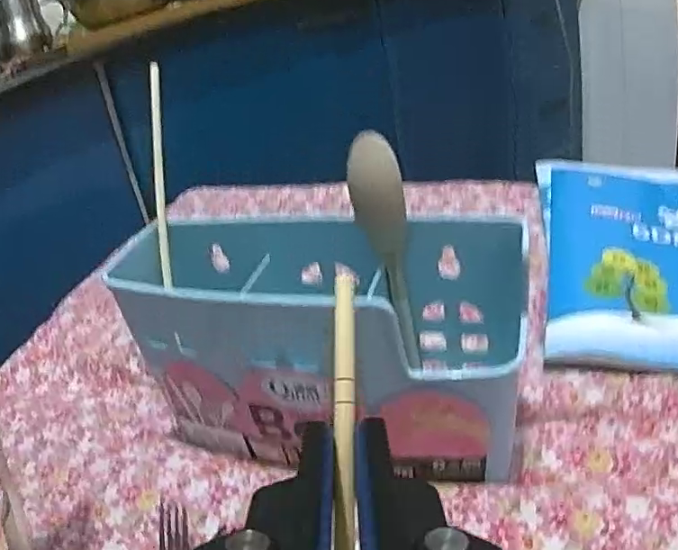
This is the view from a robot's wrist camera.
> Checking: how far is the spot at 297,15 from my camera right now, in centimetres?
~76.0 centimetres
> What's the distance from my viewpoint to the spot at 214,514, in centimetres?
~25.2 centimetres
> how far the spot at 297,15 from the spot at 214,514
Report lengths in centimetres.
~71.7 centimetres
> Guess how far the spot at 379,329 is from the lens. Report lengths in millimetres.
~205 millimetres
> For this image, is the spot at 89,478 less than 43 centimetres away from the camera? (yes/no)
Yes
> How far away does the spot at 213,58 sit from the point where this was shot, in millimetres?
~701 millimetres
